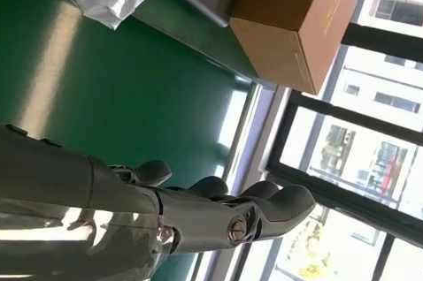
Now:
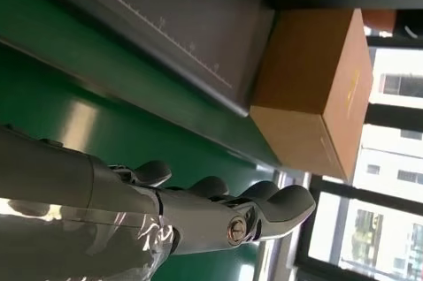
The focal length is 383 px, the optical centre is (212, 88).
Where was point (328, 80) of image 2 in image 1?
out of view
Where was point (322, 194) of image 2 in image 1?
[299, 109]
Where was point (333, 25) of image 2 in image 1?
out of view
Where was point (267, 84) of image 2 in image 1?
out of view
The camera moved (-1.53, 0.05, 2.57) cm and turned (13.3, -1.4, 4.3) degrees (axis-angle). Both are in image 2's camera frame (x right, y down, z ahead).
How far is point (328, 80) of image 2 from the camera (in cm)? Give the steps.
Same point in image 1: out of view, so can't triangulate
Depth by eye ≈ 49.7 cm
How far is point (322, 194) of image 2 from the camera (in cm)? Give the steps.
Same point in image 1: (299, 109)
Lens distortion: small
Corrected for the turn = (299, 109) rotated by (-13.3, 1.4, -4.3) degrees = (317, 194)
Shift in x = 317 - 322 = -5 px, too small to triangulate
Depth by eye ≈ 274.5 cm
